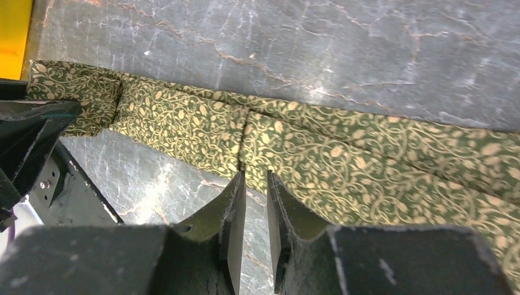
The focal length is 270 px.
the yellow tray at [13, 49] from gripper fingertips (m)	0.36
